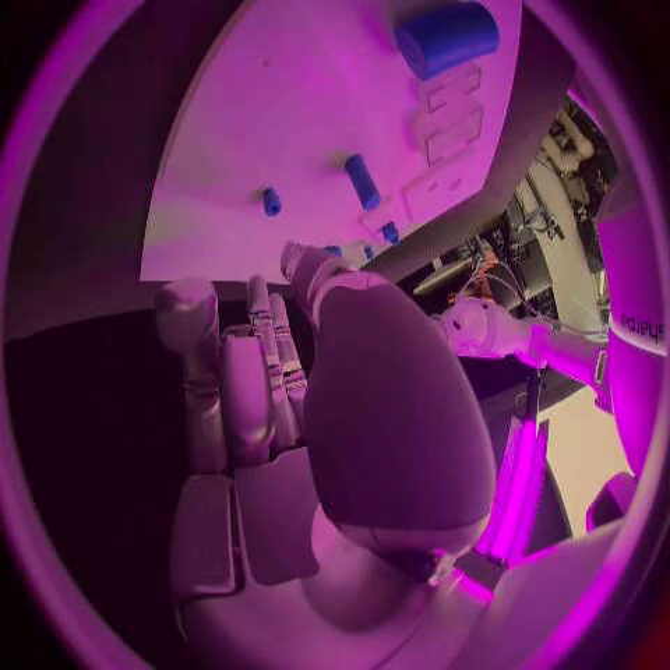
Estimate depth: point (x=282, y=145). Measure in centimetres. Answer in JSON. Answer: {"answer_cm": 10.1}
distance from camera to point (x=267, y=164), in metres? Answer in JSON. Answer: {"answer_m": 0.109}
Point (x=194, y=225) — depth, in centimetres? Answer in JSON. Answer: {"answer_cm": 12.1}
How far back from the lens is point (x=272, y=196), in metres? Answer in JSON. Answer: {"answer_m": 0.127}
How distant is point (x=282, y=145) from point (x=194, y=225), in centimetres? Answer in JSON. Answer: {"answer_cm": 8.8}
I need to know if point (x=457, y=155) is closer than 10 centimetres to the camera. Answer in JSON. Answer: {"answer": false}
